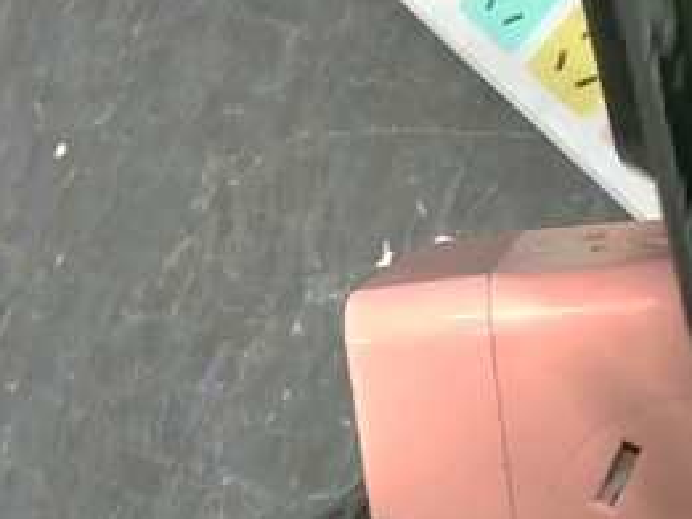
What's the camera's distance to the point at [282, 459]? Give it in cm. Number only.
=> 44.7
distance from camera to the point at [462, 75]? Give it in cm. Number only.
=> 45.1
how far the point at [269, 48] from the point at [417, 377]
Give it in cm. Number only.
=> 41.3
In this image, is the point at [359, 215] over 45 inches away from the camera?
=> No
